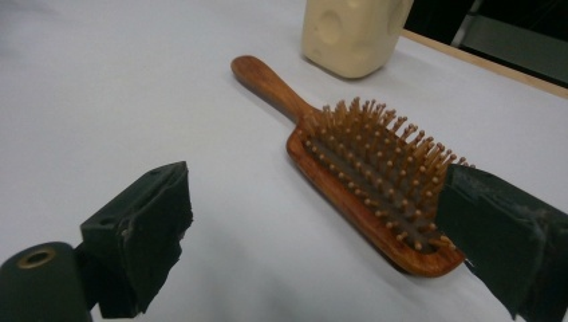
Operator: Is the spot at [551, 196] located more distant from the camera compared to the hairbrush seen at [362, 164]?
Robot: yes
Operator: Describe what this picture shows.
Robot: A wooden paddle hairbrush lies on a white table between two dark gripper fingers, with part of a cream-coloured object behind it.
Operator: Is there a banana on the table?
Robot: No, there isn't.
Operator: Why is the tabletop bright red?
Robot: It isn't red; it's white.
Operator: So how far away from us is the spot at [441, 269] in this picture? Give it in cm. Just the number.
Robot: 14.8
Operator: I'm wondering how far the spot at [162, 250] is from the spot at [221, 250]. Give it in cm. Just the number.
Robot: 8.5
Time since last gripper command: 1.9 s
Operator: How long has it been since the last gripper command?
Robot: It has been 1.9 seconds since the last gripper command.
